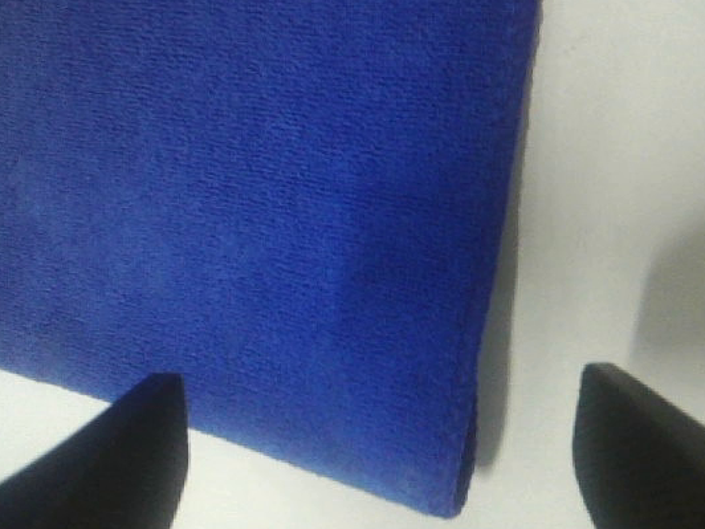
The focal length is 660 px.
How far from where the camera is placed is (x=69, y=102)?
0.168m

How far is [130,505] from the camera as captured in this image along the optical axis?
9.8cm

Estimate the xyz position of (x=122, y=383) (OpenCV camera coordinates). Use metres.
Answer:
(-0.063, 0.033, 0.188)

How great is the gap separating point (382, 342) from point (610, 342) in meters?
0.050

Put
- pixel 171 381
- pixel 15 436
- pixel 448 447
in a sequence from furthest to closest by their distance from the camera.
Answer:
pixel 15 436, pixel 448 447, pixel 171 381

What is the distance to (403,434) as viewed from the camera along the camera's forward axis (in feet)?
0.520

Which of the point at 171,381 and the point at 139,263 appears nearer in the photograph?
the point at 171,381

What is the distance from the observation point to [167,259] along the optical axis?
0.171 m

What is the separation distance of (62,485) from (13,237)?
125mm

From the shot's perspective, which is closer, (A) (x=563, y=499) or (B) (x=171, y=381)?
(B) (x=171, y=381)

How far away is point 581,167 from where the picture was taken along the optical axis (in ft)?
0.440

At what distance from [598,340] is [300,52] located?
0.090 m

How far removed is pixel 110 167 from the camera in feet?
0.555

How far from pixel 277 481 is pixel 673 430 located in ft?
0.410

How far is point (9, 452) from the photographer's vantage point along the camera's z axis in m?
0.232

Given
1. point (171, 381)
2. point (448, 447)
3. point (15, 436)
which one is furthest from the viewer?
point (15, 436)

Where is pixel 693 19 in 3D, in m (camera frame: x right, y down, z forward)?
(0.062, -0.044, 0.118)

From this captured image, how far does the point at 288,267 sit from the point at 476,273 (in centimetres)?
4.5

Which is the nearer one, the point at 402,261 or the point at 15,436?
the point at 402,261

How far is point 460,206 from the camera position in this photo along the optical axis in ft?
0.455

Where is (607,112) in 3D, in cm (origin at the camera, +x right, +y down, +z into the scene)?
(5.0, -3.0, 12.8)

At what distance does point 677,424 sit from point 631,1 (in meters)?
0.077

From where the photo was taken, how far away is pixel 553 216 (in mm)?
139
